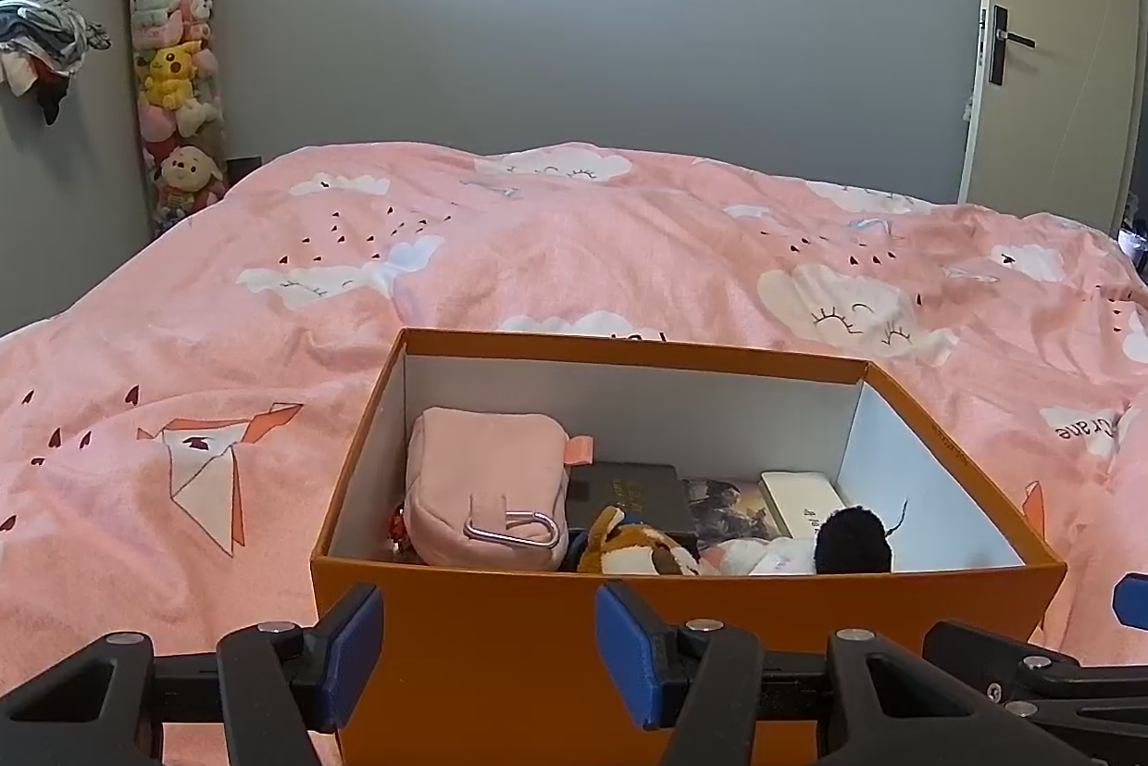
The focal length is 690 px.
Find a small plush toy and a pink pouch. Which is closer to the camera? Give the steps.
Small plush toy: pixel (620, 547), depth ≈ 31.0 cm
Pink pouch: pixel (487, 480), depth ≈ 34.9 cm
Compare the depths: 31.0 < 34.9
Closer to the camera: small plush toy
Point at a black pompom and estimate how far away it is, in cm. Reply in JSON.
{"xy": [852, 543], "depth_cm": 25.4}
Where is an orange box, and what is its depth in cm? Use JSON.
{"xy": [492, 689], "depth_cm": 22.4}
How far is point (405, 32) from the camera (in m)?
1.763
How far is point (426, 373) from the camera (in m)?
0.399
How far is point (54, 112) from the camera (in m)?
1.356
